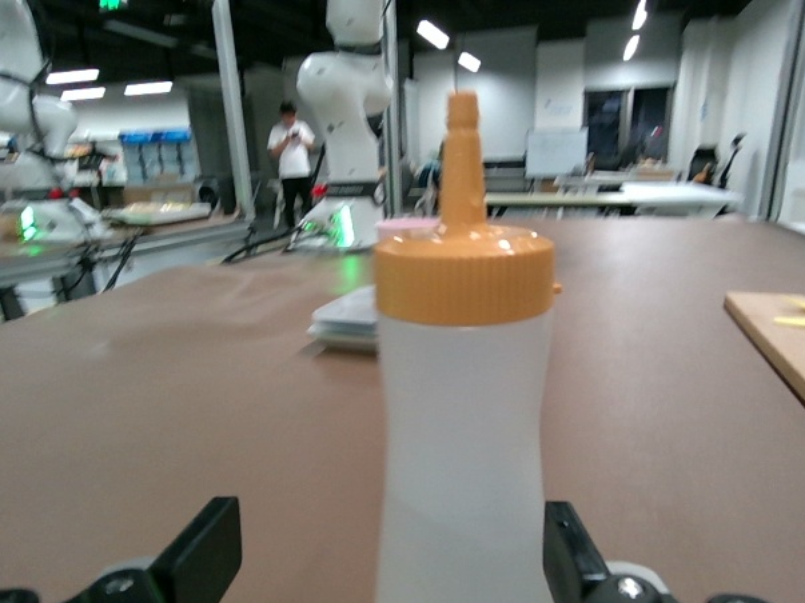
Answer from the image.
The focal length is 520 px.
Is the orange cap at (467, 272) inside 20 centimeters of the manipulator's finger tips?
Yes
